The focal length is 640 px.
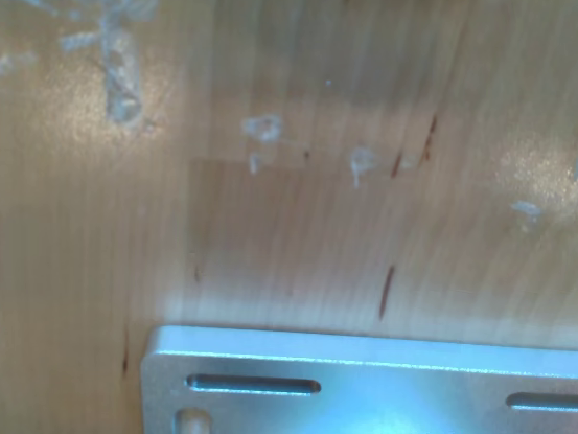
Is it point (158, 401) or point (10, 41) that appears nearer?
point (10, 41)

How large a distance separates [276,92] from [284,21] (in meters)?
0.012

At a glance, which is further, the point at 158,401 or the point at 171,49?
the point at 158,401

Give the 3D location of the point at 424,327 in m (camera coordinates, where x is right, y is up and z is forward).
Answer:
(0.031, -0.025, 0.143)

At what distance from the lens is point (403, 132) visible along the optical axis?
0.113 metres

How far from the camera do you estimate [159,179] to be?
0.392 feet

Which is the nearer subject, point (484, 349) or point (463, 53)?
point (463, 53)

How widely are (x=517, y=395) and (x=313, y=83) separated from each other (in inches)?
3.61

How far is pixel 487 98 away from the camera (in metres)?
0.109

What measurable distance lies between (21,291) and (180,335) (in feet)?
0.111

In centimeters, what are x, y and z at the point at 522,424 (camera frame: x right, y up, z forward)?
(5.6, -5.0, 15.4)

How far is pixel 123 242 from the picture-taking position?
5.05 inches

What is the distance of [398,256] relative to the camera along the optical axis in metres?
0.130

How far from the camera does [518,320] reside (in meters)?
0.141

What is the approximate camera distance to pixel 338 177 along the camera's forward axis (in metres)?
0.119

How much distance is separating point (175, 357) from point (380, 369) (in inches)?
1.79

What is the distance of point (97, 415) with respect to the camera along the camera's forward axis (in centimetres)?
16.0
